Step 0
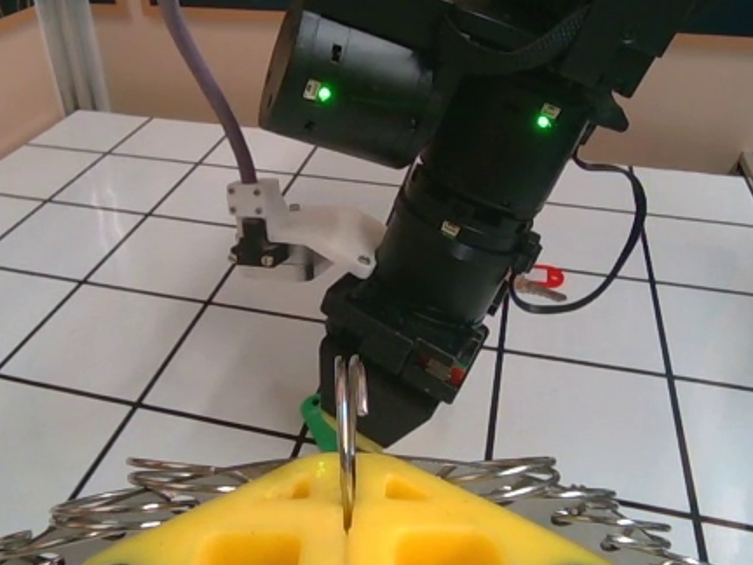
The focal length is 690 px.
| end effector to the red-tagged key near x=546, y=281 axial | 358 millimetres |
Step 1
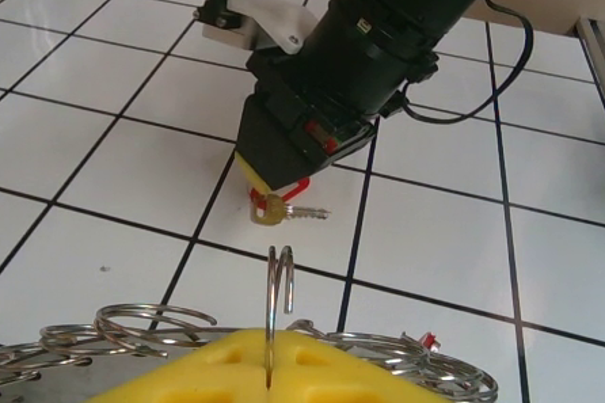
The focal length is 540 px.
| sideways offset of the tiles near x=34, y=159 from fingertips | left 167 millimetres |
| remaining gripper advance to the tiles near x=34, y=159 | 276 millimetres |
